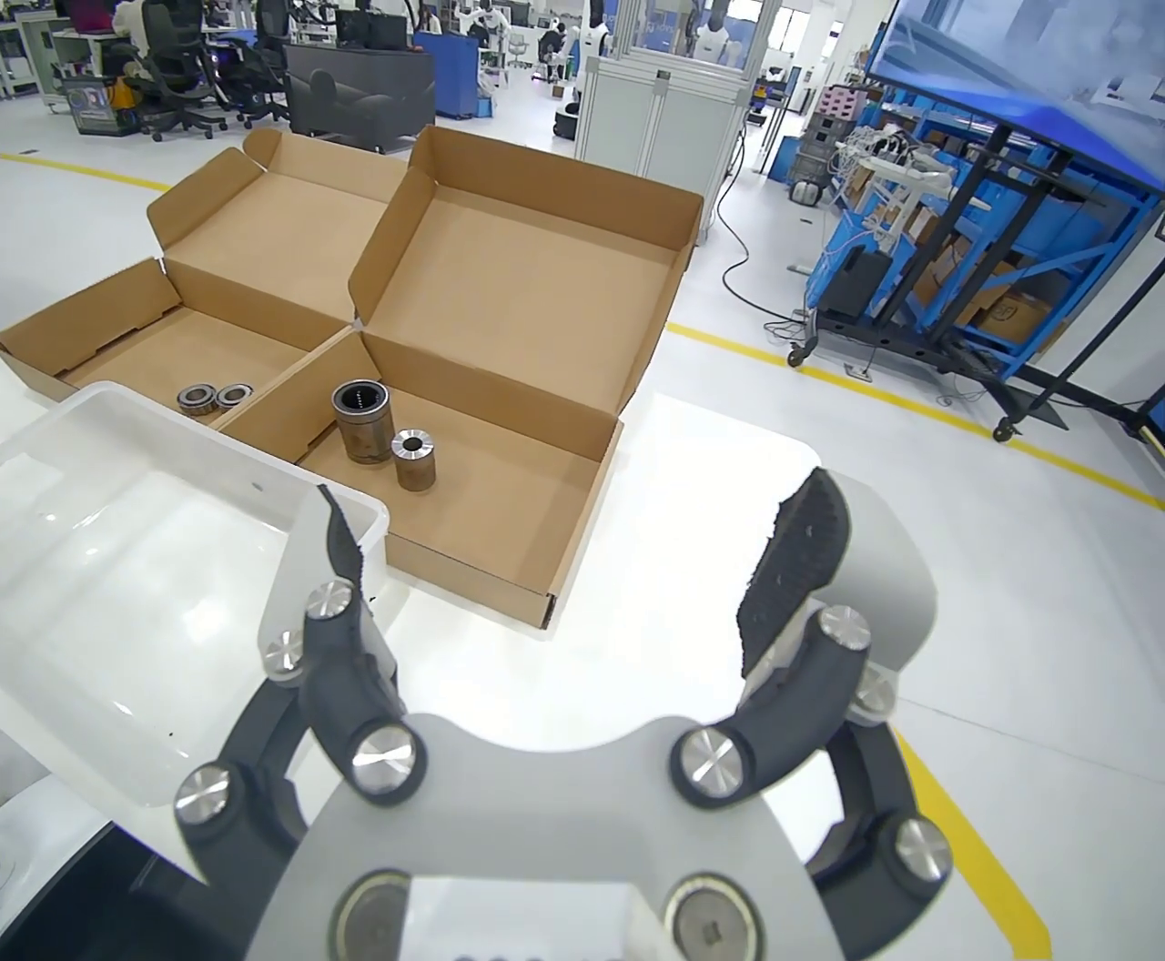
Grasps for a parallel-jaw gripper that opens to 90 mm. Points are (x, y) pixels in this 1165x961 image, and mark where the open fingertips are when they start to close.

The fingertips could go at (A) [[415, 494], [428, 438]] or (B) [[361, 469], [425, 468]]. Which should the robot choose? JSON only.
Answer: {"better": "A", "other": "finger_hits_object"}

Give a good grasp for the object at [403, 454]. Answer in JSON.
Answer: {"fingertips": [[385, 470], [445, 459]]}

